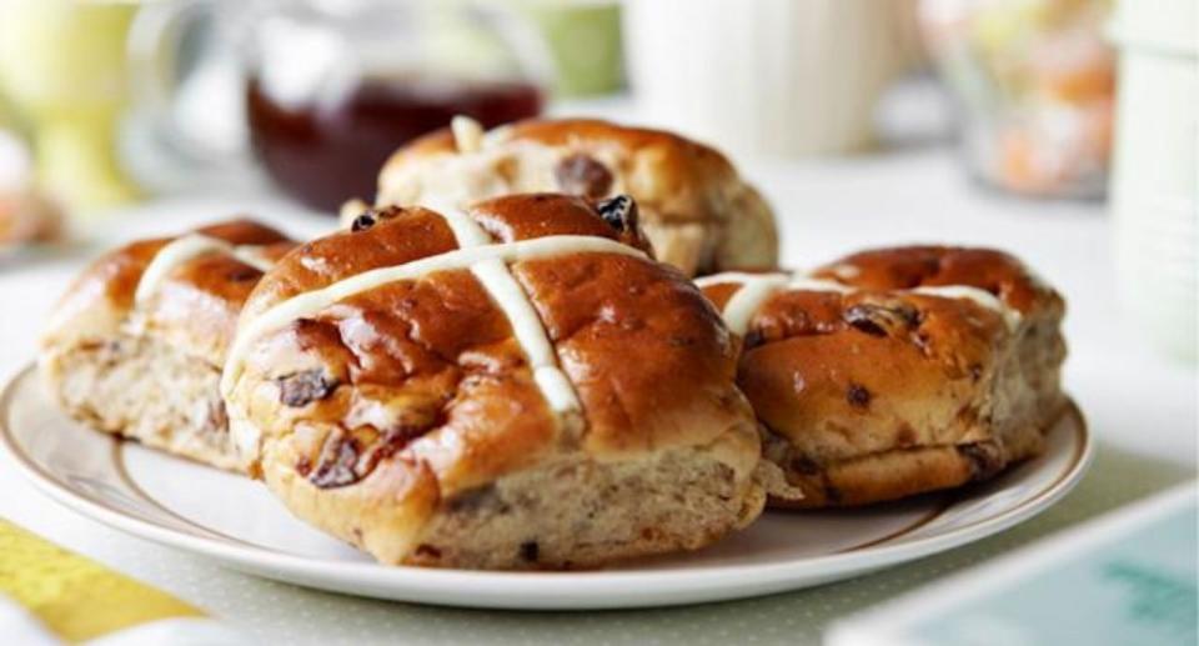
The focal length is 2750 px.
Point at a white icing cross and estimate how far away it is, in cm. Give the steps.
Location: (468, 259)
Edges: (240, 326), (645, 255)
Apparent size = sqrt((645 - 240)^2 + (326 - 255)^2) = 411 px
True size ≈ 6.6 cm
Depth = focal length * true size / apparent size = 2750 * 6.6 / 411 = 44.2 cm
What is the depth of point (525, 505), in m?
0.42
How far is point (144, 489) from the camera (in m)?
0.47
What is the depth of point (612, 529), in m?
0.43
